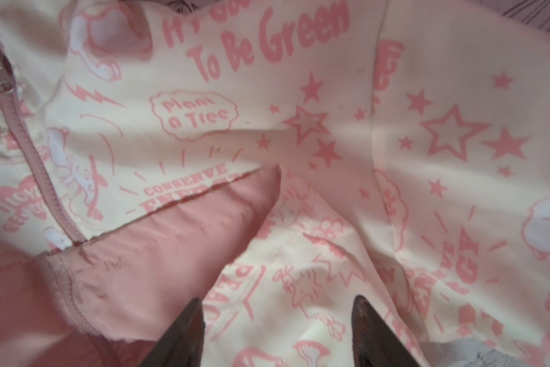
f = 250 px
How deep is the slider located at 0,77 relative to the fingertips, in the gripper's pointing direction?
Answer: 4.0 inches.
Please report the up or down distance, in the wrist camera image, between the gripper's pointing line and the slider located at 0,77.
Answer: 2.6 inches up.
Please say if the slider located at 0,77 is on the left or right of the tool.
Answer: Left.
